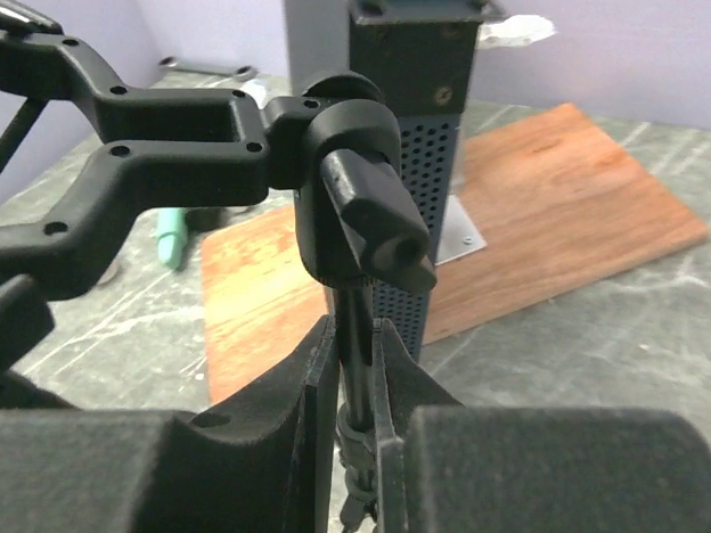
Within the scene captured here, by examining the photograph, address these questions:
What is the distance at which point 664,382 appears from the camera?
340 millimetres

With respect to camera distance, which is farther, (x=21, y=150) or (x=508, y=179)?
(x=21, y=150)

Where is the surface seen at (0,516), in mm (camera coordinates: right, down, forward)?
(-22, 15, 31)

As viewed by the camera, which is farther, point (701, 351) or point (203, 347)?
point (203, 347)

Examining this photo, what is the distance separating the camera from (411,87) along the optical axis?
0.166 m

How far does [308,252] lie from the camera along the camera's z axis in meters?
0.119

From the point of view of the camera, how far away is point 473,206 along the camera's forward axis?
1.567 ft

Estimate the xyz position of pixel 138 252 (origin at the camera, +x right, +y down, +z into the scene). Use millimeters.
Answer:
(-254, -17, 588)

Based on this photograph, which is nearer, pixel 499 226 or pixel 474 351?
pixel 474 351

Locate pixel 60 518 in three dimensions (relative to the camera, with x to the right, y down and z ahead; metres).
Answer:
(-0.018, 0.015, 0.031)

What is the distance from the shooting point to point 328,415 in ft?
0.377

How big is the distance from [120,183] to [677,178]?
1.652ft

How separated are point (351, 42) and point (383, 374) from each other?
0.350 feet

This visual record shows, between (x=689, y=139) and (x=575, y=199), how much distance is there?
14.8 cm

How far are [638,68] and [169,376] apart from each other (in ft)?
1.785

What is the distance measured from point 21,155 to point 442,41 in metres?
0.829

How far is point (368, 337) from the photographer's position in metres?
0.128

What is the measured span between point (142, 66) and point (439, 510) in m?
1.030

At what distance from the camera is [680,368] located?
0.343 metres

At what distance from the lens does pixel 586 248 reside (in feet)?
1.367

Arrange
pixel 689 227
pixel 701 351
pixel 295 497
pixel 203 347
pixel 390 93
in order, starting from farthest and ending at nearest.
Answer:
1. pixel 203 347
2. pixel 689 227
3. pixel 701 351
4. pixel 390 93
5. pixel 295 497

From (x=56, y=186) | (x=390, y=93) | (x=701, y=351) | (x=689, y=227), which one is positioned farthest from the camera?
(x=56, y=186)

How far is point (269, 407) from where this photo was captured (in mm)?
81
